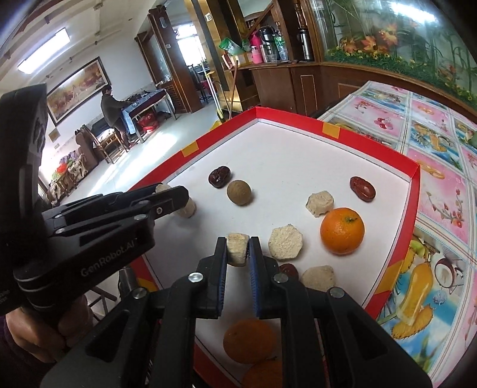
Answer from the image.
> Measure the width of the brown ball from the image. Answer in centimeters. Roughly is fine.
2 centimetres
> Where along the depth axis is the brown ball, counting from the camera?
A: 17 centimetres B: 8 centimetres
A
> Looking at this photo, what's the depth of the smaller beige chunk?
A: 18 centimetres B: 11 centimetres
B
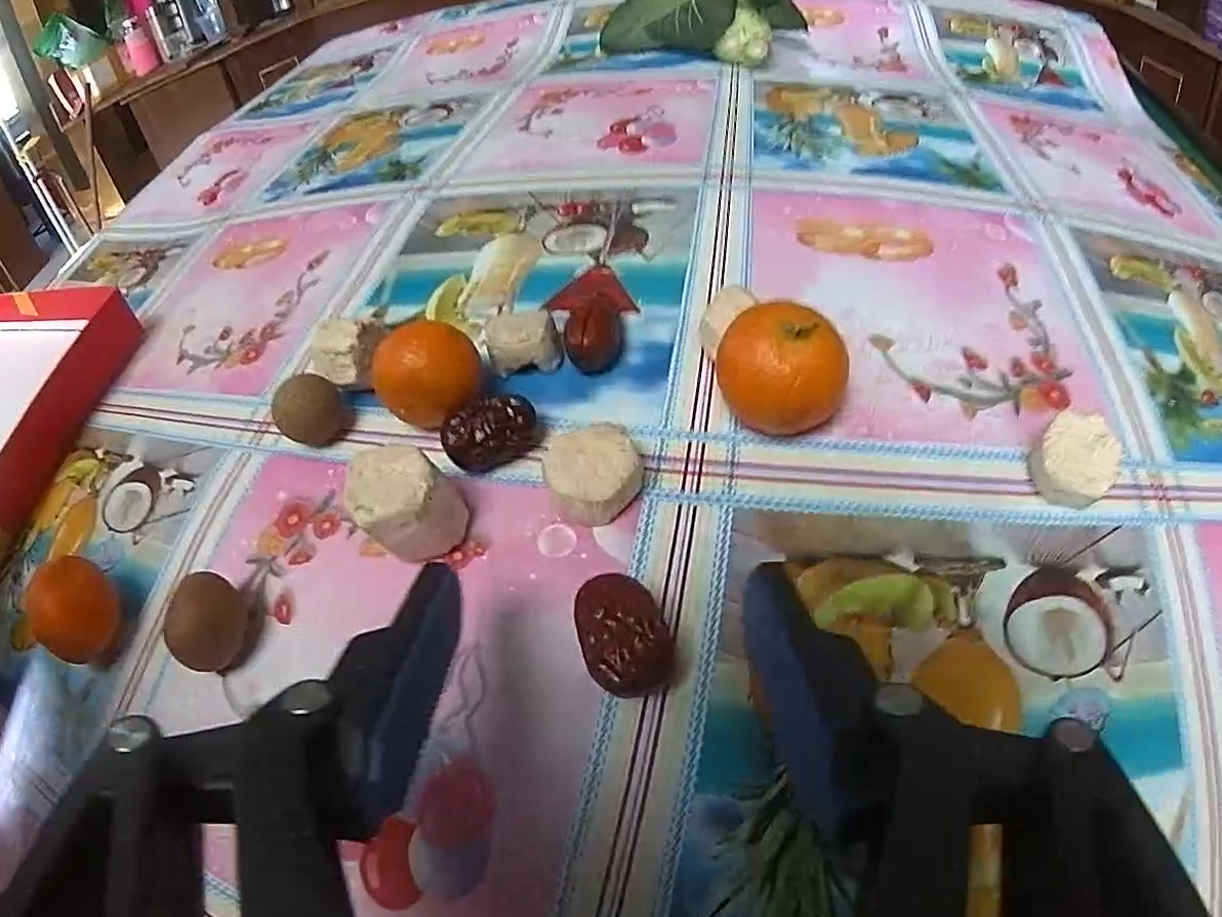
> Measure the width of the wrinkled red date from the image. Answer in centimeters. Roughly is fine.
2 centimetres
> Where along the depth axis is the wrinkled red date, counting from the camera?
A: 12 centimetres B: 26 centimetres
A
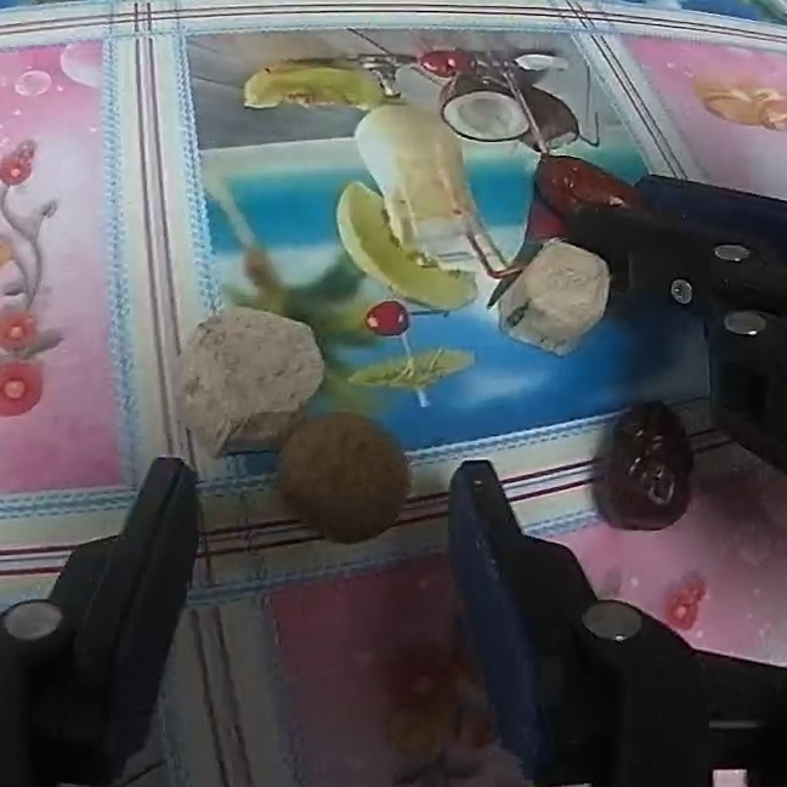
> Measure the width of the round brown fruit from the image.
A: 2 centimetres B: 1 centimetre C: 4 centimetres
A
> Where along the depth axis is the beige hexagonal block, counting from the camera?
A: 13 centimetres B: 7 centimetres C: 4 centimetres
A
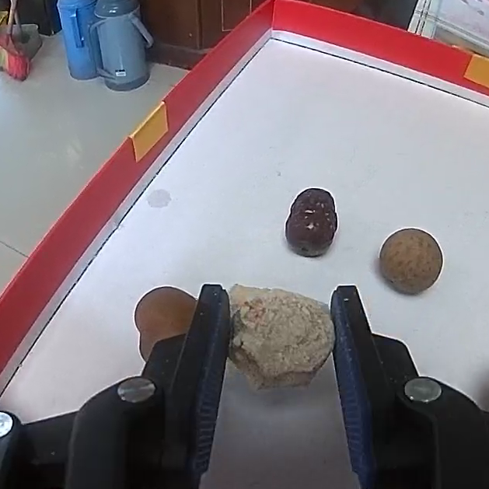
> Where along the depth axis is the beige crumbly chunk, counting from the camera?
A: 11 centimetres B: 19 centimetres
A
